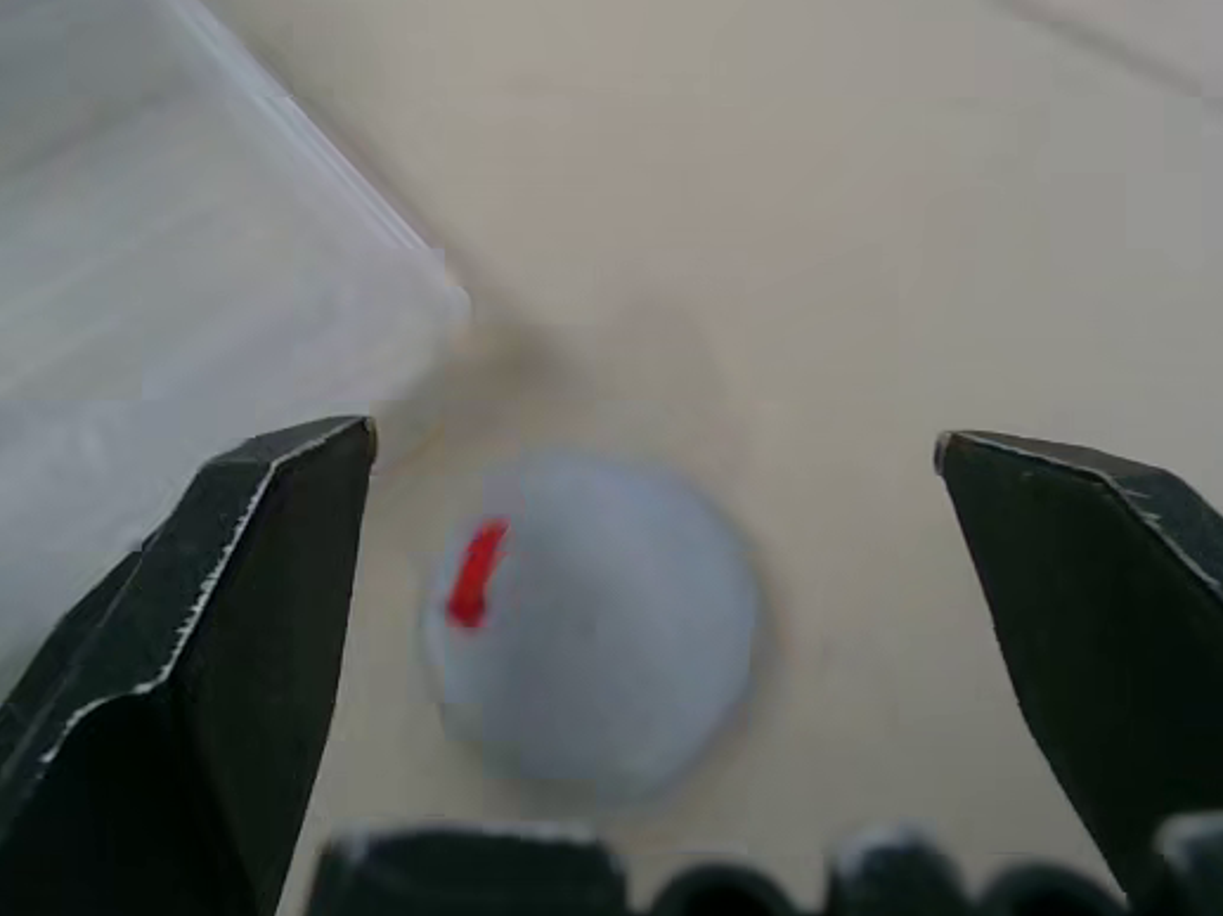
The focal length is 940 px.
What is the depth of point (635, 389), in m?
0.169
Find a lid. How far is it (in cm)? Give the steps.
Pixel: (592, 616)
Edge pixels: (429, 594), (752, 655)
Apparent size = √((752 − 429)² + (655 − 594)²) = 329 px
Physical size ≈ 4.9 cm
Depth = focal length × physical size ÷ apparent size = 940 × 4.9 ÷ 329 = 14.0 cm
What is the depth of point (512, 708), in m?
0.132
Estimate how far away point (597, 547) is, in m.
0.149
